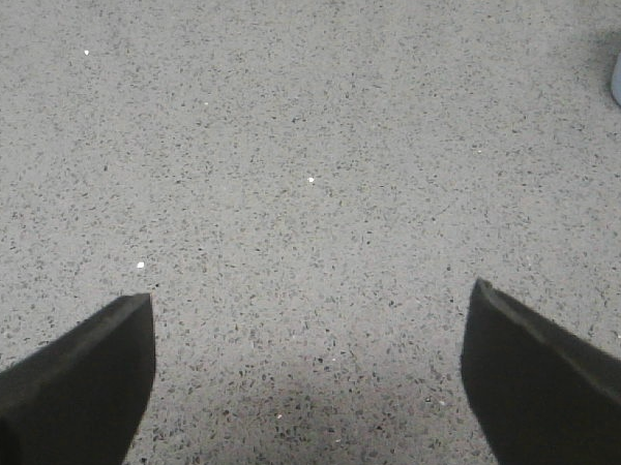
Input: Which one's further back, the spot at 128,51 or the spot at 603,246? Answer in a sentence.
Output: Between the spot at 128,51 and the spot at 603,246, the greater distance from the camera belongs to the spot at 128,51.
Input: Using depth, how far is the spot at 406,179 from the spot at 603,246? [cm] Answer in a sentence.
Output: The real-world distance between the spot at 406,179 and the spot at 603,246 is approximately 12.1cm.
Input: Farther one, the spot at 27,436 or the spot at 406,179? Answer in a sentence.
Output: Of the spot at 27,436 and the spot at 406,179, the camera is farther from the spot at 406,179.
Input: Depth reading at the spot at 37,210? [cm] Answer in a sentence.
Output: Relative to the camera, the spot at 37,210 sits at a depth of 31.1cm.
Input: Which is closer to the camera if you compare the spot at 272,4 and the spot at 81,303? Answer in a sentence.
Output: Looking at the spot at 272,4 and the spot at 81,303, the camera sits closer to the spot at 81,303.
Input: Give me the direct distance from the spot at 128,51 to the spot at 37,210. [cm] Answer in a sentence.
Output: The spot at 128,51 and the spot at 37,210 sit about 14.4cm from each other.
Input: If you measured straight from the spot at 81,303 to the spot at 272,4 with a ruler, what would you get? [cm] Answer in a sentence.
Output: As the crow flies, the spot at 81,303 to the spot at 272,4 is 27.4cm.
